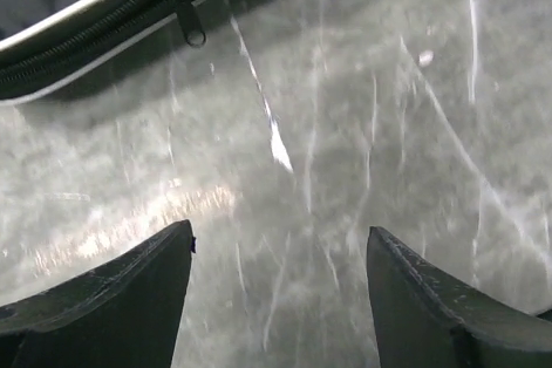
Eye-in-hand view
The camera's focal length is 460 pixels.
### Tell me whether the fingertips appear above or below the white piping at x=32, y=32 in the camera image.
The fingertips appear below the white piping at x=32, y=32 in the camera image.

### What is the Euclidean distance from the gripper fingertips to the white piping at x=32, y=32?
About 13.3 centimetres straight-line.

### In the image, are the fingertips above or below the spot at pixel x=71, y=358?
In the image, the fingertips are above the spot at pixel x=71, y=358.

